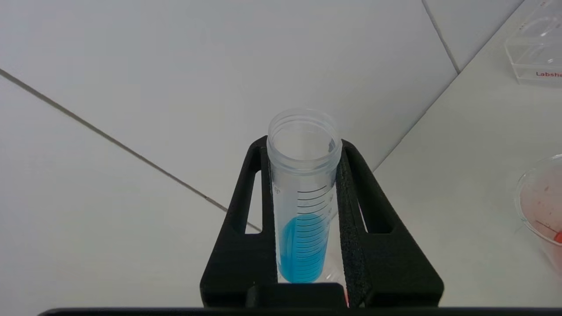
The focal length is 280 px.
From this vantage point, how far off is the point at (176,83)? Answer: 314 mm.
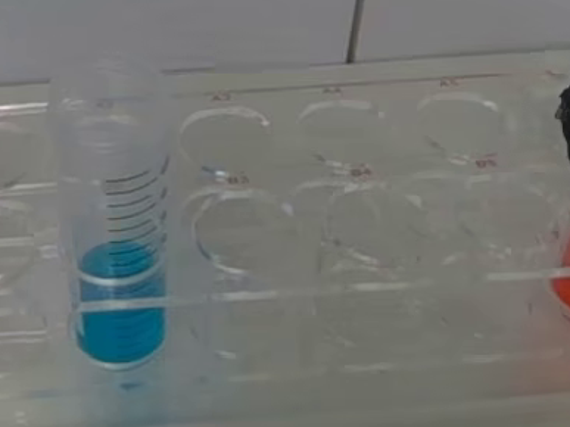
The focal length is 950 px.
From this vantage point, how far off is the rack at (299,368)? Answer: 329 mm.
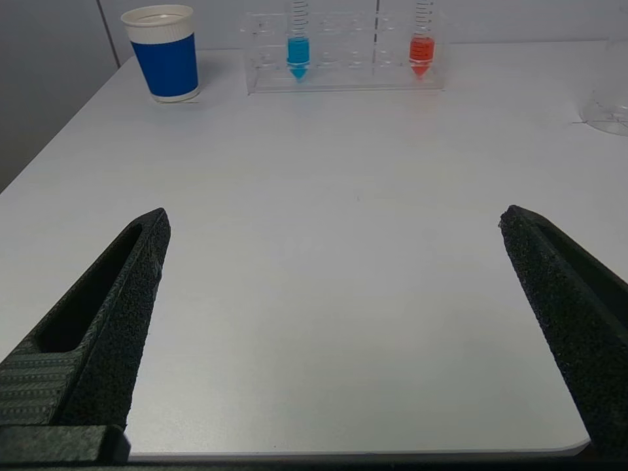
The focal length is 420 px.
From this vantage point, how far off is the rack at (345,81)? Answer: 525 mm.
